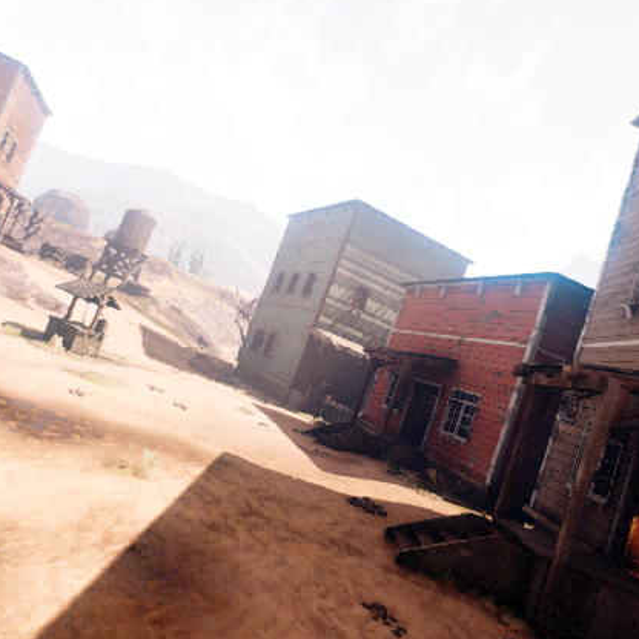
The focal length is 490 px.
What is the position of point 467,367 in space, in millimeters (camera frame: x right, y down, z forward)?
(4621, 1485, 16837)

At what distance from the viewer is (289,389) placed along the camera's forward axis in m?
24.9

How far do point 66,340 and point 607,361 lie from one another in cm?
1478

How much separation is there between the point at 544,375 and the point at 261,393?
19.1 meters

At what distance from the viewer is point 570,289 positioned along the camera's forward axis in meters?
15.1

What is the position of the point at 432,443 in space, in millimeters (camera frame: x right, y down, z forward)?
(3532, 3971, 17096)

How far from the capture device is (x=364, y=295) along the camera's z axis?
2665 centimetres

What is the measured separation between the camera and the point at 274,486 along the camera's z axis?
9379 millimetres

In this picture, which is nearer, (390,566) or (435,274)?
(390,566)

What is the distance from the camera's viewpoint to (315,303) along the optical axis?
25727 mm

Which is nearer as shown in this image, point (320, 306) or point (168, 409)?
point (168, 409)

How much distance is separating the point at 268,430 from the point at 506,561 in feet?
26.8

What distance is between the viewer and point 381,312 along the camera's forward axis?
88.8ft

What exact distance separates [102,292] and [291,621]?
13.2 m

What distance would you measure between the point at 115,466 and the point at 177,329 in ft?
102

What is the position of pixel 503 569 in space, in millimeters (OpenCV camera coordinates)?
(2626, 3654, 8020)

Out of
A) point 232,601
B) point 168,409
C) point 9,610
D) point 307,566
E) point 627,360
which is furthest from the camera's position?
point 168,409

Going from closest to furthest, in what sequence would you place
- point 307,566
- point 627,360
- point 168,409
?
point 307,566 → point 627,360 → point 168,409

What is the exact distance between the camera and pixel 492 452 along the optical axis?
1464 centimetres

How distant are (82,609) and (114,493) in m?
2.28

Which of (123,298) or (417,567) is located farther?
(123,298)

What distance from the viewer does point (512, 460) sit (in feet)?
32.3

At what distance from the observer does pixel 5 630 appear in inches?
127
